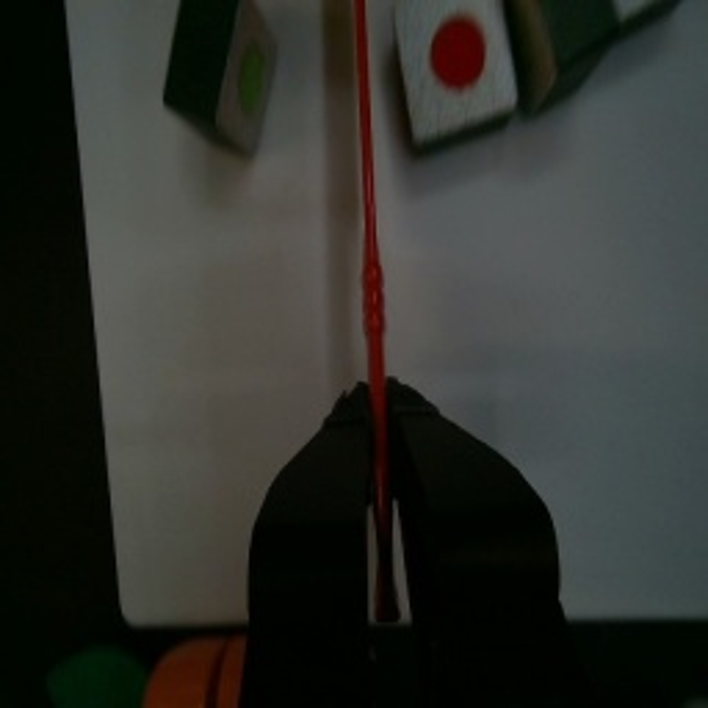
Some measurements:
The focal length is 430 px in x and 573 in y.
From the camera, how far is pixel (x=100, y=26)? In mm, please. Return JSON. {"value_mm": 192}
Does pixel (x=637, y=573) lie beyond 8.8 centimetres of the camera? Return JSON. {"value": true}
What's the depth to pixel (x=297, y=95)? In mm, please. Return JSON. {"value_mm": 182}
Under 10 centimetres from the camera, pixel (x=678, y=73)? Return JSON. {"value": false}
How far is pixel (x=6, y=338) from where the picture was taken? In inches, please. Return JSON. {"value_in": 8.1}
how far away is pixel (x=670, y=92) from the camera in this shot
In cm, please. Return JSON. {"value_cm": 16.3}
